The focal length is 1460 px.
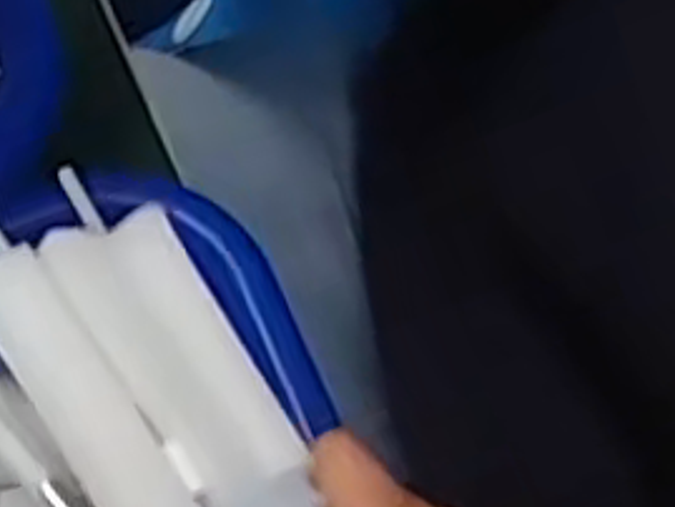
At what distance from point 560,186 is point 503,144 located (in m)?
0.020

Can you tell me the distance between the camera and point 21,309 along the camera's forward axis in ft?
0.632

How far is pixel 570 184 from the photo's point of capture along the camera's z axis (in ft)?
1.087

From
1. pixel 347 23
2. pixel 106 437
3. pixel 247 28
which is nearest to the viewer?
pixel 106 437

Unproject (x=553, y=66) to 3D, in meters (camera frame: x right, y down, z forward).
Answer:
(0.047, -0.041, 0.326)

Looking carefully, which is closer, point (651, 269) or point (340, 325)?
point (651, 269)

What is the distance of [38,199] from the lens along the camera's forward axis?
268mm

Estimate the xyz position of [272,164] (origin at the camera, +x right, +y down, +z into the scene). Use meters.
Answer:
(-0.020, -0.028, 0.458)

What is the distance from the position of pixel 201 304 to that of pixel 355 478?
0.033 meters

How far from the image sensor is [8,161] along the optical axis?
26.8 centimetres

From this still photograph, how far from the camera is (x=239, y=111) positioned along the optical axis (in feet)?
1.505

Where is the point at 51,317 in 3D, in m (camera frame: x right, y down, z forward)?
(-0.038, 0.009, 0.194)

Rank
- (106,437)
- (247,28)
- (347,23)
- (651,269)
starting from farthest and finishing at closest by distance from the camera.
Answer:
(247,28)
(347,23)
(651,269)
(106,437)

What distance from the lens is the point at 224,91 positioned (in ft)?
1.513

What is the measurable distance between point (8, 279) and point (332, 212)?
26.2 cm

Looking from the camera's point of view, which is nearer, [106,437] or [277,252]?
[106,437]

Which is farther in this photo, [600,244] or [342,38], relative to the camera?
[342,38]

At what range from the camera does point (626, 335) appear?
12.93 inches

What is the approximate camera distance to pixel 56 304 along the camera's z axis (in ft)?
0.640

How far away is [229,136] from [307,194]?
3.2cm

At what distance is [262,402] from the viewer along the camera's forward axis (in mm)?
203

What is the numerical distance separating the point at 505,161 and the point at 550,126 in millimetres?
20
